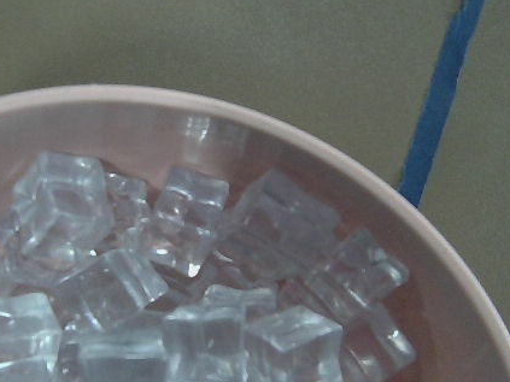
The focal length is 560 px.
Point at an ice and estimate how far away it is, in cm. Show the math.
Location: (293, 345)
Edges: (249, 362), (337, 357)
Span in the image = sqrt((337 - 249)^2 + (362 - 357)^2) = 88 px
True span ≈ 2.5 cm
Depth = focal length * true span / span in the image = 560 * 2.5 / 88 = 15.9 cm
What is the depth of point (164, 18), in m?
0.216
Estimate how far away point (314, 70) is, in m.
0.214
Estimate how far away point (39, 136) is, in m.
0.141
